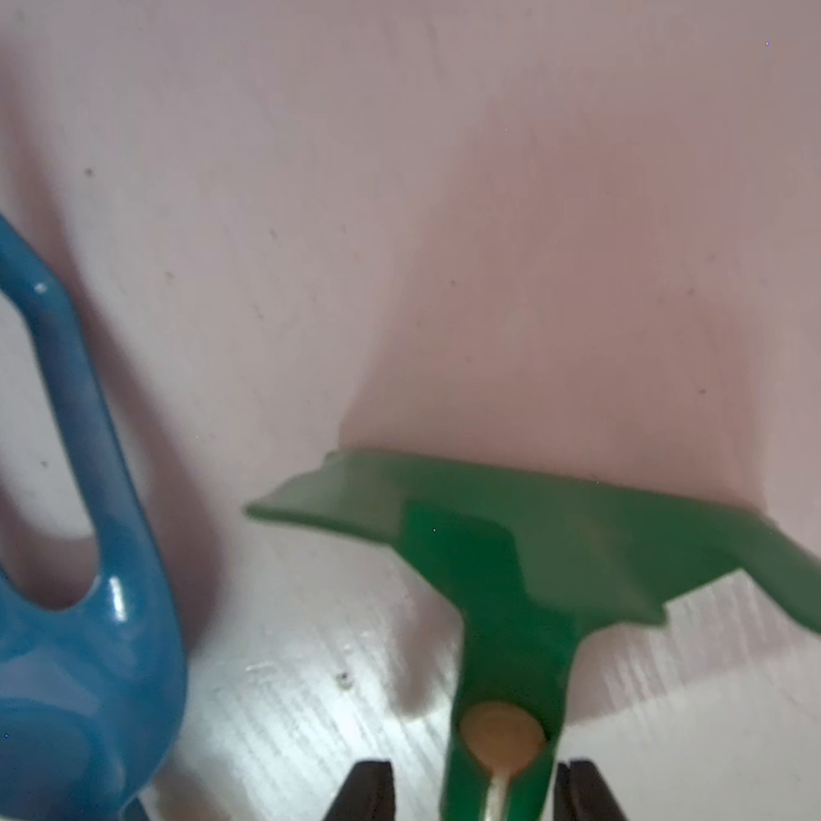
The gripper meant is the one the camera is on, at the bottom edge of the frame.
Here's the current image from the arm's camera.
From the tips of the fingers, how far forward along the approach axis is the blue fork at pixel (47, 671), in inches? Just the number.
0.5
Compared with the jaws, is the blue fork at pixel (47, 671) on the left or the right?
left
